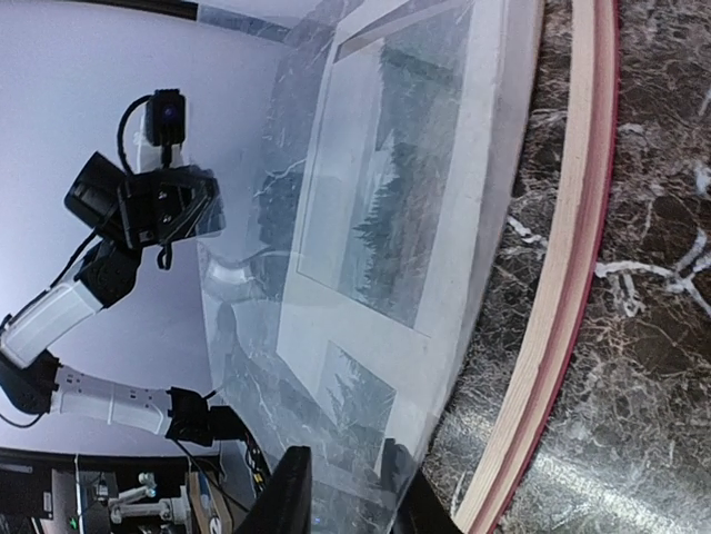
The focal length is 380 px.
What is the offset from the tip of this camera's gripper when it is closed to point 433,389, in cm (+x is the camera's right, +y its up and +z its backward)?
(6.0, -3.1, -15.4)

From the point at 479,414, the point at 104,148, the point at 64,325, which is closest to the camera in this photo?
the point at 479,414

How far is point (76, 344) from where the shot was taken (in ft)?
2.109

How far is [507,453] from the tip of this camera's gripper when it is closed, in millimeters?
130

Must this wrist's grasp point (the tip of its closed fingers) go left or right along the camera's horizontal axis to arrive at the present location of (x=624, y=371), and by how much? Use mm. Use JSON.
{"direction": "right", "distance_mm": 132}

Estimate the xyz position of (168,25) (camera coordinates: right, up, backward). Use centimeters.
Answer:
(-36.7, 50.2, -62.1)

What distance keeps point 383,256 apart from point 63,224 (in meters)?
0.649

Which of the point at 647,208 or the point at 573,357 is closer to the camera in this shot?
the point at 647,208

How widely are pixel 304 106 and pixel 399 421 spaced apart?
44.4 cm

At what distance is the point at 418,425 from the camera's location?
0.258 metres

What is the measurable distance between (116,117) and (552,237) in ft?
2.500

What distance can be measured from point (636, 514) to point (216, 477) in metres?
0.957

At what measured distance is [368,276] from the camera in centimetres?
33.4

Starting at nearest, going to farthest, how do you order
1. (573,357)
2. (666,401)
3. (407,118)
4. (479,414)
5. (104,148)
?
(666,401) < (573,357) < (479,414) < (407,118) < (104,148)

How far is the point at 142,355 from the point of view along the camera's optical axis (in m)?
0.720

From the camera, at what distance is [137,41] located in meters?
0.599

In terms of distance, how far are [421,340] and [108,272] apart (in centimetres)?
34.3

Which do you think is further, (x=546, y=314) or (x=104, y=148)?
(x=104, y=148)

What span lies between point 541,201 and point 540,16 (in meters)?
0.127

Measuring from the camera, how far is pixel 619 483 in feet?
0.432

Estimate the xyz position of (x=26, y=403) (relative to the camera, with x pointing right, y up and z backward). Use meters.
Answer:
(-0.448, -0.189, -0.380)

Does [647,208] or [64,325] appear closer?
[647,208]

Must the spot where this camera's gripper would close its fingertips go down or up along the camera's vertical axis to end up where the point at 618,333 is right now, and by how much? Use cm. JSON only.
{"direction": "up", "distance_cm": 2.1}

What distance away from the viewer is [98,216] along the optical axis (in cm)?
33.6

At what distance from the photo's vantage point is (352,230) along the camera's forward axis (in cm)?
36.6

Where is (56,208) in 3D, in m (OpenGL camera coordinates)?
(-0.562, 0.115, -0.587)

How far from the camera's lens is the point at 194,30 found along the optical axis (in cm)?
65.0
